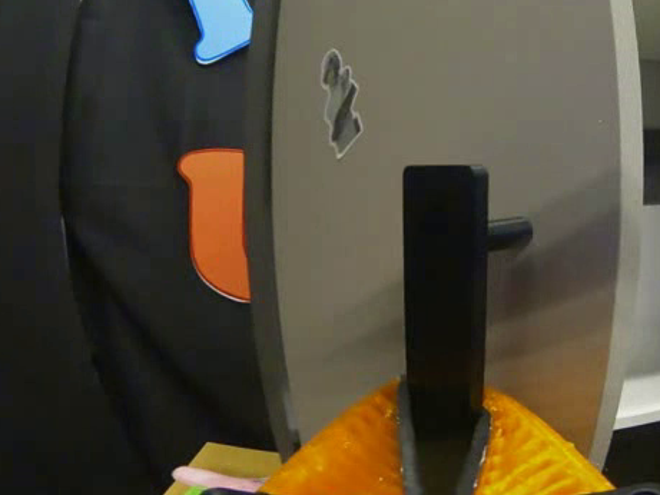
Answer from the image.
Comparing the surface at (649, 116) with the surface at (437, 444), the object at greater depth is the surface at (649, 116).
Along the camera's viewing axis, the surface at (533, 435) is 10.5 centimeters out.
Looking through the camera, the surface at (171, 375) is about 85.6 centimeters away.
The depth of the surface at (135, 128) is 77.3 centimeters.
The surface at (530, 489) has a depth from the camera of 8.4 centimeters.
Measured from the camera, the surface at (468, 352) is 11.7 centimeters away.
